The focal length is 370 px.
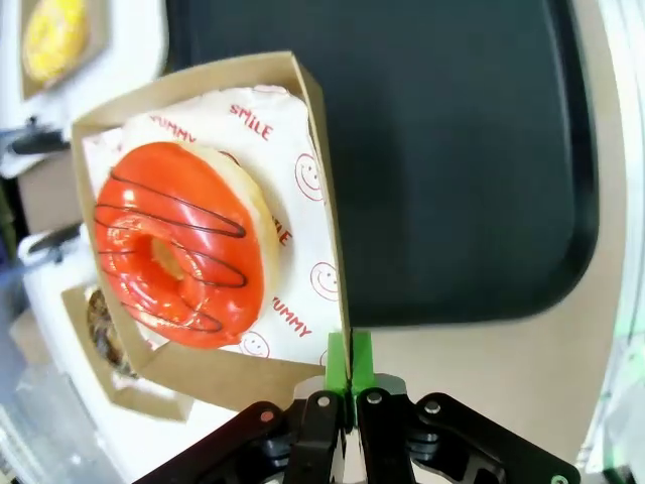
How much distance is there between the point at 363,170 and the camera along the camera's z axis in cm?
22.6

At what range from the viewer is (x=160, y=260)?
152 millimetres

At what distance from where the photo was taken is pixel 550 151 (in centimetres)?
18.9

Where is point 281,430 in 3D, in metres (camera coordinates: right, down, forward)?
(-0.011, 0.050, 0.092)

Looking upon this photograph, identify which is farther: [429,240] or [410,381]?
[410,381]

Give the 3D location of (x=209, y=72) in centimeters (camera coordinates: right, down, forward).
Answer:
(-4.1, -6.3, 11.7)

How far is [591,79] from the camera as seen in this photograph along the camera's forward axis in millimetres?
164

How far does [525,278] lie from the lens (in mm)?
215

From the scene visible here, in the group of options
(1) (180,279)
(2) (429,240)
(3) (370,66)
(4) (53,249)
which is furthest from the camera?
(4) (53,249)

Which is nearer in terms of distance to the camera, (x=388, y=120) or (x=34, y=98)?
(x=388, y=120)

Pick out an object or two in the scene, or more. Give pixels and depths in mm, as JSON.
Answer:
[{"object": "black tray", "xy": [403, 151], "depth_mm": 215}]

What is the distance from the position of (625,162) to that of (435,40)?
14.6cm

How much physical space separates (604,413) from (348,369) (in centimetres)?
27.3

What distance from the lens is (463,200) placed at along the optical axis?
0.21 meters

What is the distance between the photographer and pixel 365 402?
98mm

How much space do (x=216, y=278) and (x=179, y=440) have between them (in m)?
0.34

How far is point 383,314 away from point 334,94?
151 mm

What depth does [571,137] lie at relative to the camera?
0.18 m
